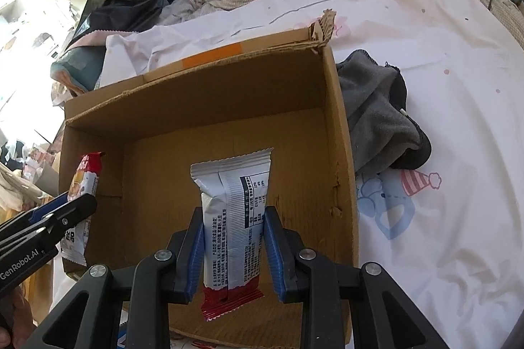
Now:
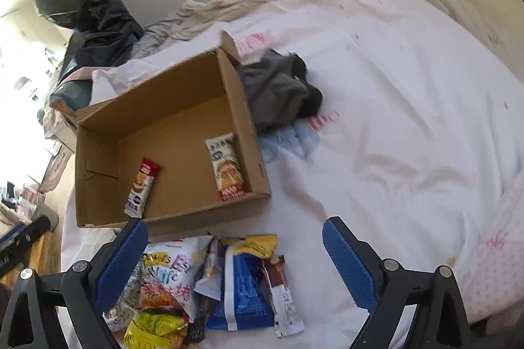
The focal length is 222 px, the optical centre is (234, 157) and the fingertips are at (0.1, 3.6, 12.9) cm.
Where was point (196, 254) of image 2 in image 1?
out of view
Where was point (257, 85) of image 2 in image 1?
[349, 108]
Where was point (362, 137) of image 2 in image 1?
[458, 221]
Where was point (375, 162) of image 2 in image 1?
[462, 258]
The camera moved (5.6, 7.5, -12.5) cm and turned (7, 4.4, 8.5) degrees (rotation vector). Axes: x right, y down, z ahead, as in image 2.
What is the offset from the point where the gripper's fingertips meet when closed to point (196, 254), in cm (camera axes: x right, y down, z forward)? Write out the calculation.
Match in image 1: out of view, so can't triangulate
Estimated depth ≈ 21.9 cm
Right of the camera ≈ -4.1 cm
Down from the camera ≈ 10.3 cm
From the fingertips = (right, down, depth) − fingertips = (-4.1, 10.3, 21.9) − (0.1, 3.6, 12.9) = (-4.2, 6.7, 9.0) cm
Would closing now pinch that exact spot? no
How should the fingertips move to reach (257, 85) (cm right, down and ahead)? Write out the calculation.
Match in image 1: (349, 108)
Lens distortion: too large to triangulate
Estimated depth ≈ 33.5 cm
Right of the camera ≈ 3.6 cm
Down from the camera ≈ -11.3 cm
From the fingertips = (right, down, depth) − fingertips = (3.6, -11.3, 33.5) − (0.1, 3.6, 12.9) = (3.5, -14.9, 20.6) cm
Would closing now pinch that exact spot? no
